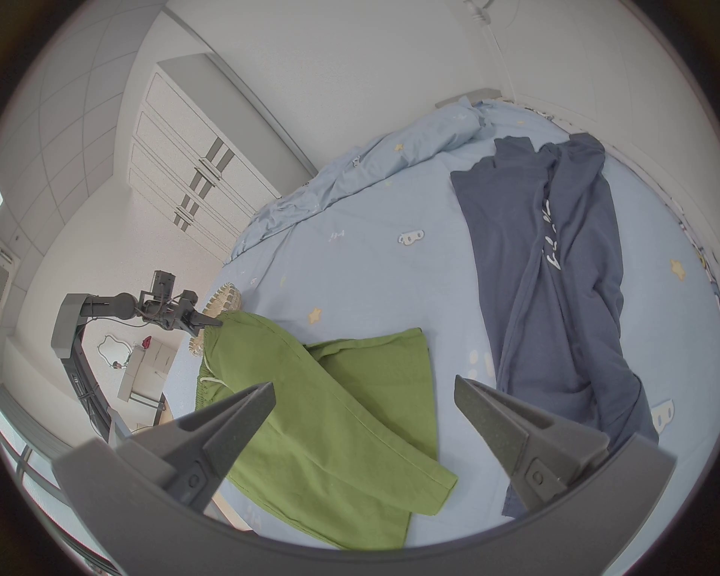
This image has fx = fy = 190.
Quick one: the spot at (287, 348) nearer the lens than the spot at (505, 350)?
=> nope
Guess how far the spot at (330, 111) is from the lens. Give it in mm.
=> About 1153 mm.
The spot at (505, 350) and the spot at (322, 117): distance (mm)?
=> Just about 1783 mm.
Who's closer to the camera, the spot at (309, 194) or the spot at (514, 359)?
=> The spot at (514, 359) is nearer.
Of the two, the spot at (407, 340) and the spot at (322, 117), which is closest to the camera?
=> Closer: the spot at (407, 340)
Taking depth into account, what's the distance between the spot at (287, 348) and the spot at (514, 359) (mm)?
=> About 303 mm.
